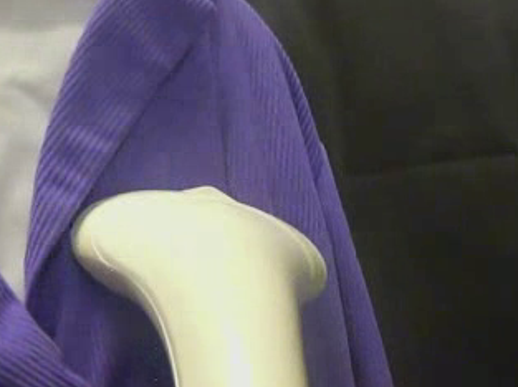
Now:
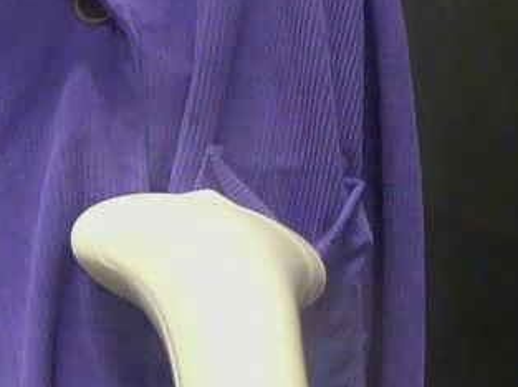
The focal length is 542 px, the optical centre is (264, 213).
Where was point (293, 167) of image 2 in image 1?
out of view
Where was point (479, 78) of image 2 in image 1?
[389, 257]
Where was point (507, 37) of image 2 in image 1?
[413, 214]
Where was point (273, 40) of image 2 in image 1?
out of view
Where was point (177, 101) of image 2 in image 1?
out of view
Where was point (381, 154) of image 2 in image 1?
out of view
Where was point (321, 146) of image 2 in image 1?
out of view
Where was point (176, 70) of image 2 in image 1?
out of view
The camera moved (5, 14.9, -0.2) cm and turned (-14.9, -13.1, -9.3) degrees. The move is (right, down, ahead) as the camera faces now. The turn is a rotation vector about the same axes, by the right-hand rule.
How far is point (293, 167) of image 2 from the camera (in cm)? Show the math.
Match in image 1: out of view, so can't triangulate
Depth ≈ 26.4 cm
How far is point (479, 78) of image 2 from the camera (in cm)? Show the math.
Match in image 1: (389, 257)
Lens distortion: too large to triangulate
Depth ≈ 73.8 cm
